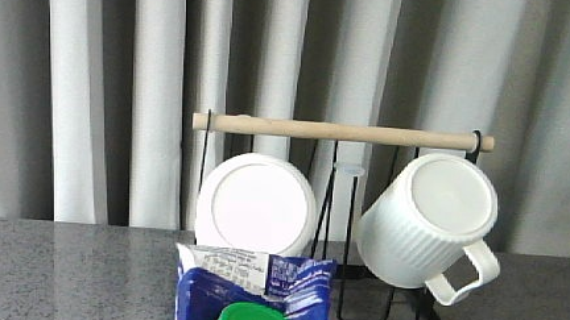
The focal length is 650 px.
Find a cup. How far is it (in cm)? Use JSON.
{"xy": [433, 215], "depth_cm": 46.4}
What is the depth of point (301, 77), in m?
0.667
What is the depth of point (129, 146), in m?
0.704
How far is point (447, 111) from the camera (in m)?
0.665
